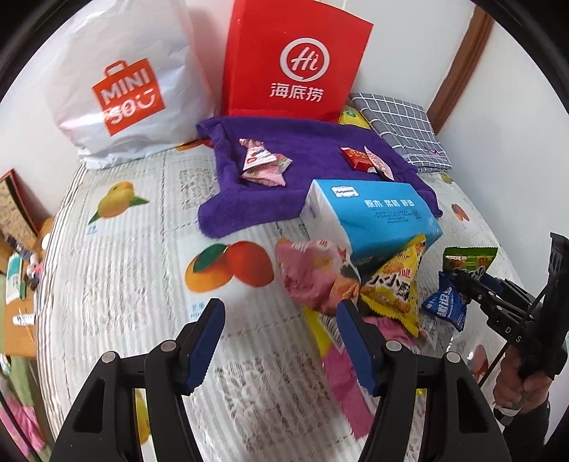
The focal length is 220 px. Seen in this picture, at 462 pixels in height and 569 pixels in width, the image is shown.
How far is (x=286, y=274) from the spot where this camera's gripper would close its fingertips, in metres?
0.040

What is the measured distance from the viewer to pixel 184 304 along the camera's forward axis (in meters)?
0.169

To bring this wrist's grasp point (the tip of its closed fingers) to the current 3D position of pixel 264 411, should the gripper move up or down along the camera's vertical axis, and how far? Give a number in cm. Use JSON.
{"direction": "down", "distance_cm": 8.9}

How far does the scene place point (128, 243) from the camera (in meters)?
0.189

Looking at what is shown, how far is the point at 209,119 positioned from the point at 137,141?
0.116 metres

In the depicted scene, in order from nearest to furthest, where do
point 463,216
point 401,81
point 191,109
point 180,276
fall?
1. point 180,276
2. point 191,109
3. point 463,216
4. point 401,81

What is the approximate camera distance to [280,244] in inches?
6.71

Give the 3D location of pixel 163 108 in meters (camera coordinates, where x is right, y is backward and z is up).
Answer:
(-0.157, -0.221, 0.187)

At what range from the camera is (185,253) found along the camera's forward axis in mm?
196

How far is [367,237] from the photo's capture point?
175mm

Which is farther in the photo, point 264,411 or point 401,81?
point 401,81

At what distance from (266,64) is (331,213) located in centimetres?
26.6

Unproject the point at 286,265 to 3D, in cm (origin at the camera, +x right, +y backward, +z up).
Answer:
(0.5, -16.7, -1.4)

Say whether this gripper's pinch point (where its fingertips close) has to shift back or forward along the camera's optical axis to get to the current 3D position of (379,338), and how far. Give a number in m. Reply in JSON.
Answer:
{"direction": "back", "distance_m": 0.053}

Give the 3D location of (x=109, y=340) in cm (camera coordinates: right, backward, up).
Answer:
(-14.6, -13.2, -8.0)

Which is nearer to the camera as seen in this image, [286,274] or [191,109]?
[286,274]

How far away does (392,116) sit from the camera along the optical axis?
44.1cm

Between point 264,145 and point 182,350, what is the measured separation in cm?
32.8

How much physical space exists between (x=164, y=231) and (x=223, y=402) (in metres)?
0.172

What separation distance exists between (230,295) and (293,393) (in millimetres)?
98

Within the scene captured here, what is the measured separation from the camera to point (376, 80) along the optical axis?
0.406m

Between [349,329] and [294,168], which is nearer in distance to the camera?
[349,329]

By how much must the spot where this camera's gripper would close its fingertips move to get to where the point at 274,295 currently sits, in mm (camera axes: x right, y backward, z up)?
(-5, -60, -8)

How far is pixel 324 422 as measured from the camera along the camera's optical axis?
0.128 metres

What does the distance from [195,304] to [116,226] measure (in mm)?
137

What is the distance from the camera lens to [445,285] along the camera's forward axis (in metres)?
0.178

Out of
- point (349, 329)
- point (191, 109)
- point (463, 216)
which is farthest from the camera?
point (463, 216)
